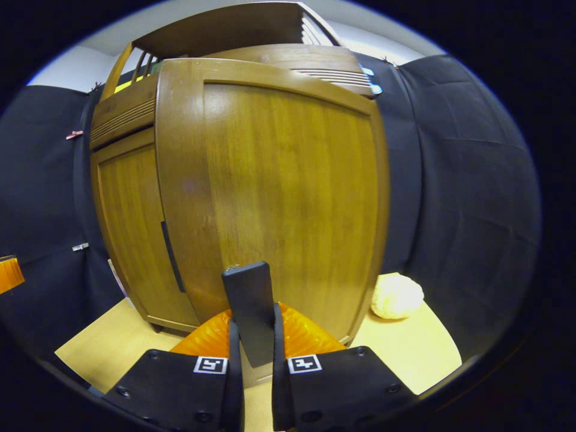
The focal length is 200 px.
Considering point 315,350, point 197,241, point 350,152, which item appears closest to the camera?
point 315,350

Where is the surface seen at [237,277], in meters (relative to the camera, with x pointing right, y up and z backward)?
(-0.029, -0.042, -0.106)

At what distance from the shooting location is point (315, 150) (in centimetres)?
15.1

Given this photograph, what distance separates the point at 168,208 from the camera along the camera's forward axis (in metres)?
0.094

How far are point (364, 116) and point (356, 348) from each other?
22.7 cm

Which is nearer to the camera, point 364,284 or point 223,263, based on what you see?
point 223,263

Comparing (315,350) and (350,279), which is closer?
(315,350)

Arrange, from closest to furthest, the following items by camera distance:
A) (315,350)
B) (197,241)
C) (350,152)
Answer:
(315,350) < (197,241) < (350,152)

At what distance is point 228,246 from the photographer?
12.4cm

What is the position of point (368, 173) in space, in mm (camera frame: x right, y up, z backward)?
(86, 49, -185)

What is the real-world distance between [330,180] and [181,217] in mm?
123

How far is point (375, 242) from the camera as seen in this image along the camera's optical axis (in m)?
0.211

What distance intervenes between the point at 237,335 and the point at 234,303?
2.4 cm

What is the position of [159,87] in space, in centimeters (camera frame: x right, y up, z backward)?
(-7.4, 9.3, -7.3)

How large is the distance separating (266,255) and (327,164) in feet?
0.326

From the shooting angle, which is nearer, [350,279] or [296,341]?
[296,341]

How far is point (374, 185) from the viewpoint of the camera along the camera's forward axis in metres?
0.191

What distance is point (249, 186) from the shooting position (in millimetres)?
129

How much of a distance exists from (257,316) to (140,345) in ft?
1.672

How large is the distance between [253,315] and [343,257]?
114 mm

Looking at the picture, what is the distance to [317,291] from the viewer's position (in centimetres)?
18.4

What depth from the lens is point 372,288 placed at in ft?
0.766

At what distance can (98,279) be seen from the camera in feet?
1.275
